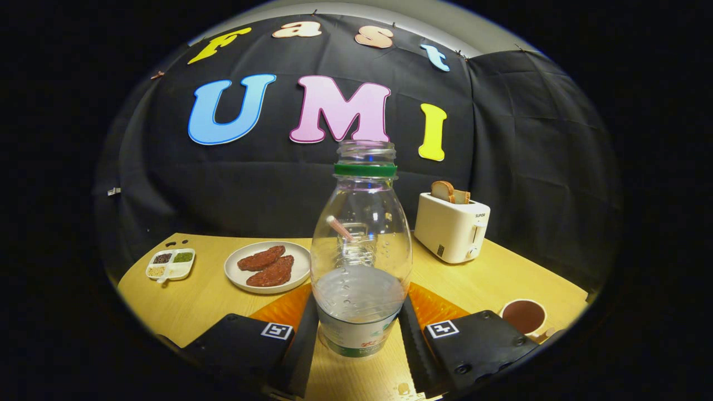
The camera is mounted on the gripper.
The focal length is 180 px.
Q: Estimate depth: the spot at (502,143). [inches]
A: 27.5 inches
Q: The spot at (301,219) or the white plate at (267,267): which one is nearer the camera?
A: The white plate at (267,267)
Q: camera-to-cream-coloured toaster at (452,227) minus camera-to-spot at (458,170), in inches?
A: -16.3 inches
